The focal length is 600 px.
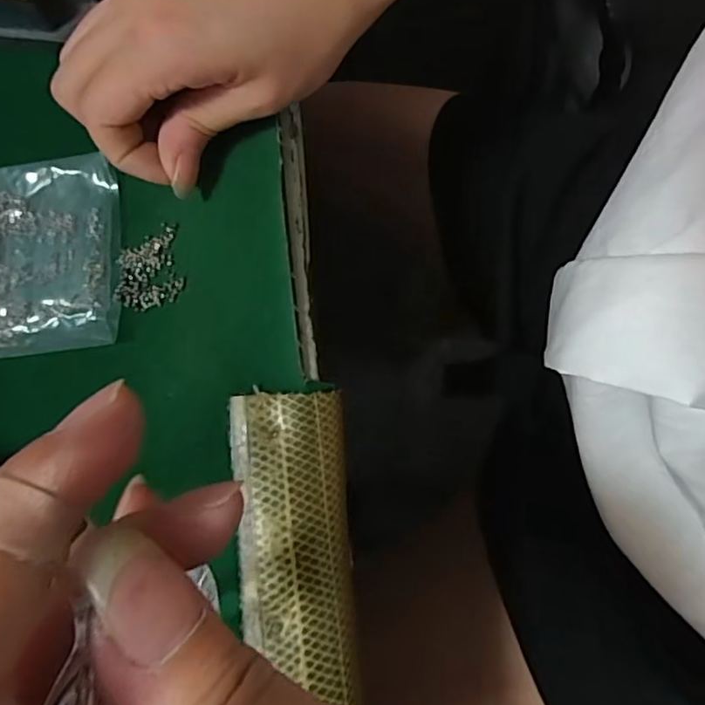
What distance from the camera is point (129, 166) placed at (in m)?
0.227

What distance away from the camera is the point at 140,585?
106 millimetres

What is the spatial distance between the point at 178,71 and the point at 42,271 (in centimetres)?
10.5

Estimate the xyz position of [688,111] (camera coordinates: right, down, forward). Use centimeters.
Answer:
(10.3, -7.4, 17.0)

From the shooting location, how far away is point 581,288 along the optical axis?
219 mm

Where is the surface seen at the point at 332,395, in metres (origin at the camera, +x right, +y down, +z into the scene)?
(-0.007, 0.014, 0.240)

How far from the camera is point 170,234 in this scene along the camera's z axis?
0.246m

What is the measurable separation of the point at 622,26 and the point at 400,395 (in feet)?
2.028

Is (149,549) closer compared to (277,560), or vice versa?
(149,549)

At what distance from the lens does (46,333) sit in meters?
0.233

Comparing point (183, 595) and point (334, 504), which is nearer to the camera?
point (183, 595)

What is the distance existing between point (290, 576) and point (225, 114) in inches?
6.67

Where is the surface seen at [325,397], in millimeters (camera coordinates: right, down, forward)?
(-10, 14, 238)

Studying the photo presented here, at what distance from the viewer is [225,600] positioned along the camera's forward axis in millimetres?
230

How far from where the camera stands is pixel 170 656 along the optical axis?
0.104 meters

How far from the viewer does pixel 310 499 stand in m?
0.232

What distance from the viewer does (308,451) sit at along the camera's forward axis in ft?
0.768

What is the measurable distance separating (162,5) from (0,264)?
0.414ft

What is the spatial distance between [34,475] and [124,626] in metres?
0.027

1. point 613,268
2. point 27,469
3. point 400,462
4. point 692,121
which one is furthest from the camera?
point 400,462

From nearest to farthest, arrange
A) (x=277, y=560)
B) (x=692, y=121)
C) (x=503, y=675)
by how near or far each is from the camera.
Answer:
(x=692, y=121) < (x=277, y=560) < (x=503, y=675)

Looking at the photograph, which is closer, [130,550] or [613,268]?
[130,550]

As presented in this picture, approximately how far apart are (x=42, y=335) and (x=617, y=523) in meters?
0.248
